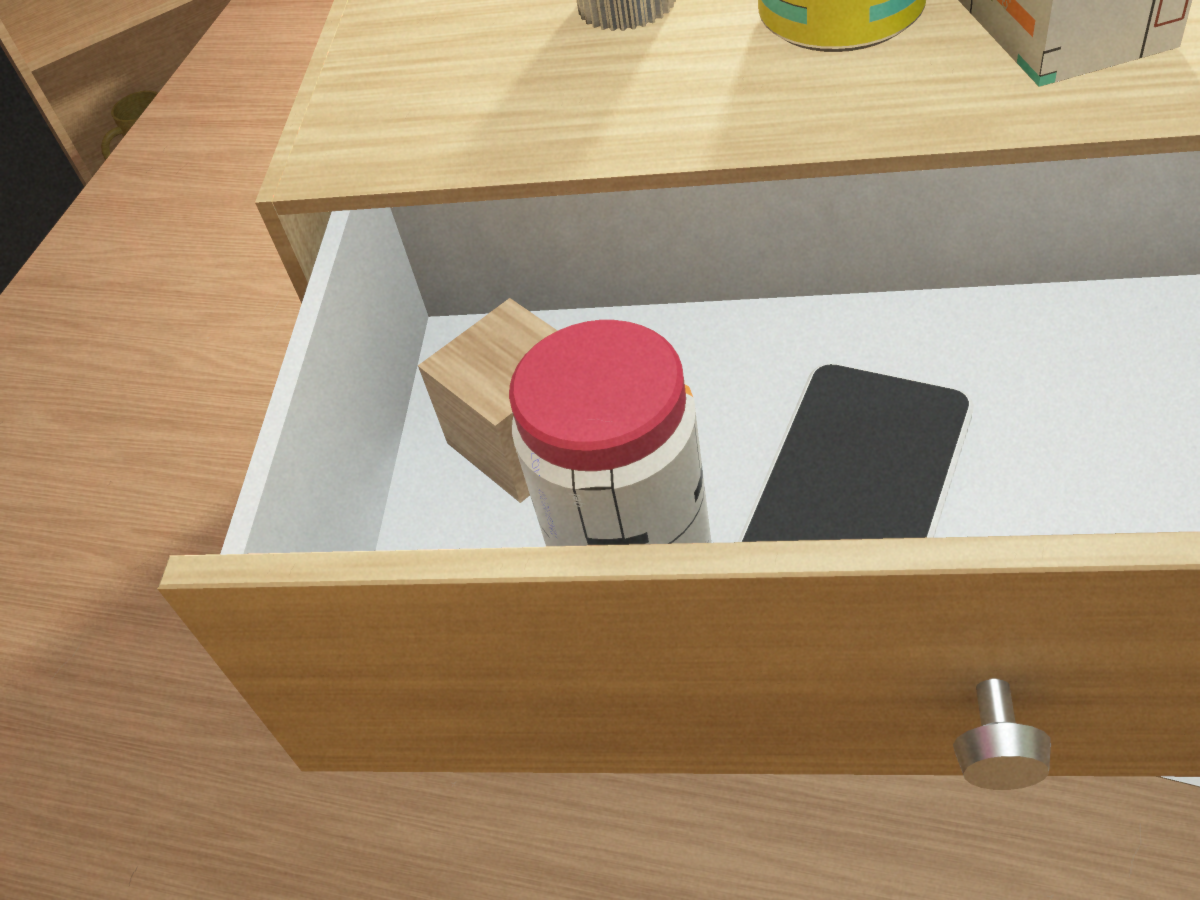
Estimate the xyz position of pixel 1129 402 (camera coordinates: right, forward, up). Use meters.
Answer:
(0.226, 0.504, 0.020)

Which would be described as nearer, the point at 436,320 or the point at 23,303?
the point at 436,320

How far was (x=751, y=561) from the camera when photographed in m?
0.327

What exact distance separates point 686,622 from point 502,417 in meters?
0.160

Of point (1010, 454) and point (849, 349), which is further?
point (849, 349)

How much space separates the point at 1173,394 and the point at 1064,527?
0.088m

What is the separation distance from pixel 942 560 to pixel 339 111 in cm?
30.8

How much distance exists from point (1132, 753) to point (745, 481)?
18.4cm

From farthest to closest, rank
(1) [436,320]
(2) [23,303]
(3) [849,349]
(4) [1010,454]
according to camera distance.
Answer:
(2) [23,303] → (1) [436,320] → (3) [849,349] → (4) [1010,454]

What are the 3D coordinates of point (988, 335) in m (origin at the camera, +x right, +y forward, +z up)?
(0.177, 0.539, 0.052)

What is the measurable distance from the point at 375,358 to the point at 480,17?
6.10 inches

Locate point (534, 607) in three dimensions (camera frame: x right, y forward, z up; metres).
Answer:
(-0.019, 0.345, -0.046)

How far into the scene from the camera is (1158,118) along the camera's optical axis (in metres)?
0.408

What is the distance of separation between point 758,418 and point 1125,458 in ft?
0.499

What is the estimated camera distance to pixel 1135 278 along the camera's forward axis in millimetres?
549

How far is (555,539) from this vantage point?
16.97 inches

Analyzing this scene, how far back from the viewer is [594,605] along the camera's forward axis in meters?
0.342

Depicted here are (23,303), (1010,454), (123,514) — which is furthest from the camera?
(23,303)

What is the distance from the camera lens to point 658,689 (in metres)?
0.379

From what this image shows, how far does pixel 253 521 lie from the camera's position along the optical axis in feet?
1.295

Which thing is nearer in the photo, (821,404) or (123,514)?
(821,404)

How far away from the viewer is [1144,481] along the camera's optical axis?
47.8 cm

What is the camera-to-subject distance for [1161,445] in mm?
488
